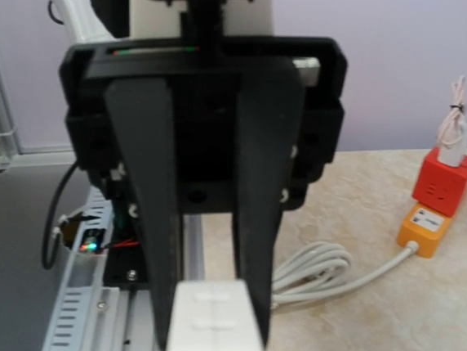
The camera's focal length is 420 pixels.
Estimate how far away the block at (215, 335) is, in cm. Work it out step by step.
Real size ≈ 1.6 cm
Edges: (169, 335), (260, 335)
Size in pixels = 260 - 169 = 91 px
Depth = focal length × real size / size in pixels = 420 × 1.6 / 91 = 7.4 cm
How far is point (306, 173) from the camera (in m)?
0.160
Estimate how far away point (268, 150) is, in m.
0.112
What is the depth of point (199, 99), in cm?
12.9
